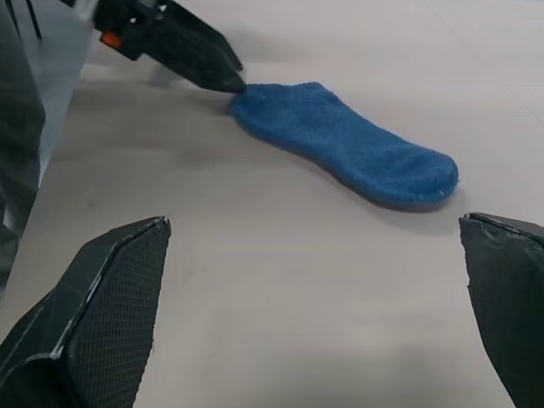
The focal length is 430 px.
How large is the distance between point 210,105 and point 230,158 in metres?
0.060

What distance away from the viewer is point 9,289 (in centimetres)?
19.2

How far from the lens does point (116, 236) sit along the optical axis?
82mm

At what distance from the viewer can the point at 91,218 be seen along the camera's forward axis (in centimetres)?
22.5

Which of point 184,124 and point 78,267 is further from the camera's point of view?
point 184,124

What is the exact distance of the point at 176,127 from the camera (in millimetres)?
285

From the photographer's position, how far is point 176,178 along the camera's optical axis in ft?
0.826

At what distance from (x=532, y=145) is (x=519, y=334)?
1.001ft

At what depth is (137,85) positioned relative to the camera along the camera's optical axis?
0.315 metres

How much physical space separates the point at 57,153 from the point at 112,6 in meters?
0.094

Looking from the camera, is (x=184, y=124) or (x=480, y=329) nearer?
(x=480, y=329)

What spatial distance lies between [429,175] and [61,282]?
0.234m

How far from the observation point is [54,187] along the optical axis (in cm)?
23.7

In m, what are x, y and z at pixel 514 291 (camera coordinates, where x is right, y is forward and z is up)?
(0.044, 0.076, -0.016)

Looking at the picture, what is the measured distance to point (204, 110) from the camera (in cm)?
30.2

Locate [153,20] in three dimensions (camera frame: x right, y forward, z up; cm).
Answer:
(-7.3, 25.9, 11.4)

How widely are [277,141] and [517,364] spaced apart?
0.743 feet

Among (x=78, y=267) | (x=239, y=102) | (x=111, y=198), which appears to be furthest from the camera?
(x=239, y=102)

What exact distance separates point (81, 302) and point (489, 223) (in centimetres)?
8.0

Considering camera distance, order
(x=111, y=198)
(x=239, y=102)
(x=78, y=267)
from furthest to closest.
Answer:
(x=239, y=102)
(x=111, y=198)
(x=78, y=267)

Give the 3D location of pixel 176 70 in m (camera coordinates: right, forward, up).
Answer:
(-0.065, 0.286, 0.091)

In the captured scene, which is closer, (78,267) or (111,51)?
(78,267)

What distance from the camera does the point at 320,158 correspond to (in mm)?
277
